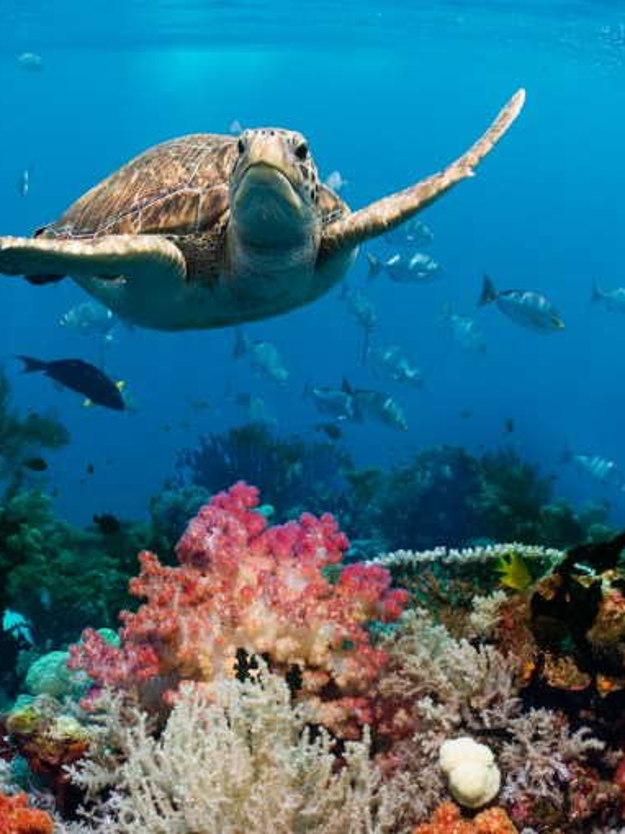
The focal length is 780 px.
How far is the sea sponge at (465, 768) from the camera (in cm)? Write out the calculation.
Endpoints: (470, 737), (470, 809)
Real size ≈ 23.3 cm
Size in the image = 809 - 737 = 72 px
Depth = focal length × real size / size in the image = 780 × 23.3 / 72 = 252.4 cm
